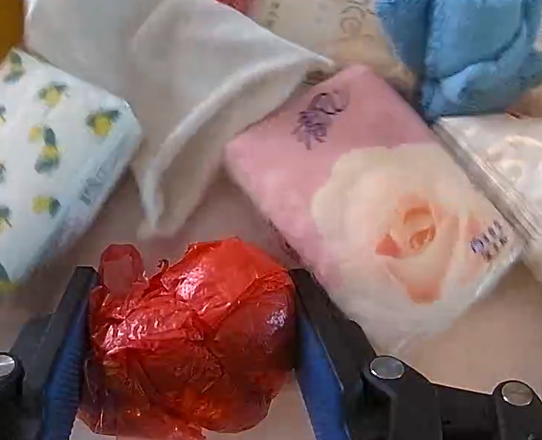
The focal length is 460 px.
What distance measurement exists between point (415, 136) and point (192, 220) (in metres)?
0.069

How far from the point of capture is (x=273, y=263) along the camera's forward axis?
11.2 centimetres

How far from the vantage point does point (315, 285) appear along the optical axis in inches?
4.32

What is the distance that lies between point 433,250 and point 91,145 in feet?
0.310

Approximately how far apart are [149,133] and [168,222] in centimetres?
2.7

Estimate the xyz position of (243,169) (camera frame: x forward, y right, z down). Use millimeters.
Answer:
(120, -7, -13)

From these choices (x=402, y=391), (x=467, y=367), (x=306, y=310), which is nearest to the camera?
(x=402, y=391)

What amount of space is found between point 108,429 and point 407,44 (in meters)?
0.128

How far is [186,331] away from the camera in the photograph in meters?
0.093

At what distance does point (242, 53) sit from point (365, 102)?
38 millimetres

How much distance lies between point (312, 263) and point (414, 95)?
0.205ft

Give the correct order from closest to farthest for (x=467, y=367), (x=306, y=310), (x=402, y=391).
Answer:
(x=402, y=391)
(x=306, y=310)
(x=467, y=367)

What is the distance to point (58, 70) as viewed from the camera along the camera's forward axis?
12.4 centimetres

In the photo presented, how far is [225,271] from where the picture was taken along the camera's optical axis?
103 mm

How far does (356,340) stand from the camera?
92mm

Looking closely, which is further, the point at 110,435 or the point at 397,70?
the point at 397,70

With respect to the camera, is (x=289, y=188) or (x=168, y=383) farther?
(x=289, y=188)

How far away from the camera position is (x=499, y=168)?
119 mm

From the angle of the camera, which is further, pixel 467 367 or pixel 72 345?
pixel 467 367

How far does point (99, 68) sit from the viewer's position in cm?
12.5

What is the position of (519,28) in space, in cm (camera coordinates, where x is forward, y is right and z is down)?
(10.5, 7.1, -4.9)

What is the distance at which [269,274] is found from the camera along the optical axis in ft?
0.350

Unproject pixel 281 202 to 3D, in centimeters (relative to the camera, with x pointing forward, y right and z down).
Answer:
(11.7, 0.3, -0.4)
